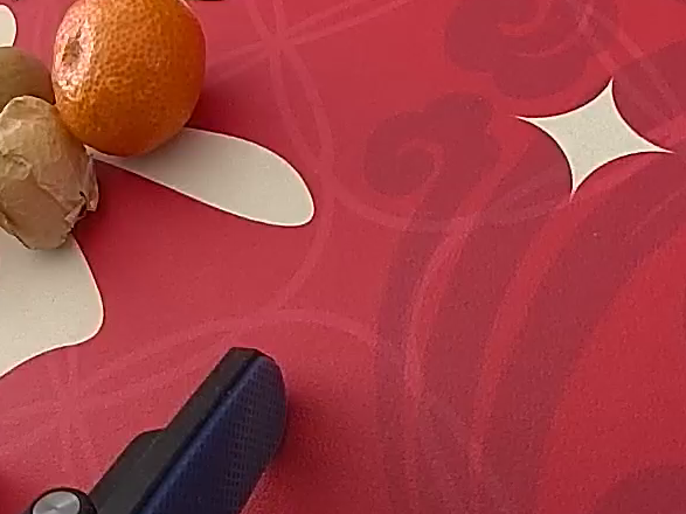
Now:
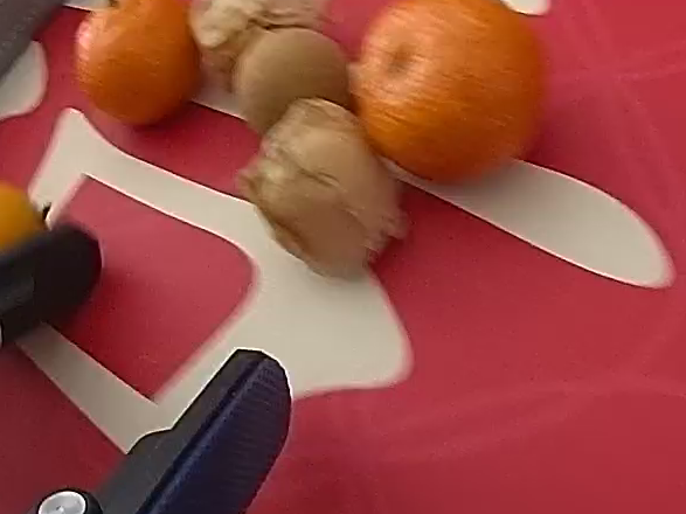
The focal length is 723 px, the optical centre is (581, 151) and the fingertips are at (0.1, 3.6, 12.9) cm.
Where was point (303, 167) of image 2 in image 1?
[2, 152]
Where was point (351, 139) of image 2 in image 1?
[45, 126]
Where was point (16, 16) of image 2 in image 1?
out of view
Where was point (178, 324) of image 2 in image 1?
out of view
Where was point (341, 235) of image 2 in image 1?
[44, 212]
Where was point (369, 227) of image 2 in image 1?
[65, 202]
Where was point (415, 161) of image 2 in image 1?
[95, 138]
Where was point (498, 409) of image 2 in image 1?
[171, 350]
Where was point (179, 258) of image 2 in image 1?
out of view
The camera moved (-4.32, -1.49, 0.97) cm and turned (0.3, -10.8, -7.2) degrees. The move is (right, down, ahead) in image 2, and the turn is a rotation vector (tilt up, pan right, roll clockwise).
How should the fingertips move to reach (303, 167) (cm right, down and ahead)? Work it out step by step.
In image 1: (2, 152)
Lens distortion: too large to triangulate
Estimated depth ~ 12.0 cm
Right of the camera ~ -4.9 cm
Down from the camera ~ 0.3 cm
Offset = (right, down, depth) - fingertips = (-4.9, 0.3, 12.0) - (0.1, 3.6, 12.9) = (-5.0, -3.3, -0.9) cm
Would the fingertips close on that exact spot? no
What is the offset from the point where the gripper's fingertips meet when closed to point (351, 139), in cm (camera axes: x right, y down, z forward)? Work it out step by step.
In image 1: (45, 126)
Lens distortion: too large to triangulate
Estimated depth ~ 12.8 cm
Right of the camera = (x - centre x) * depth / focal length = (351 - 581) * 12.8 / 723 = -4.1 cm
Down from the camera = (y - centre y) * depth / focal length = (139 - 151) * 12.8 / 723 = -0.2 cm
Offset = (right, down, depth) - fingertips = (-4.1, -0.2, 12.8) - (0.1, 3.6, 12.9) = (-4.2, -3.8, -0.1) cm
Would the fingertips close on that exact spot? no
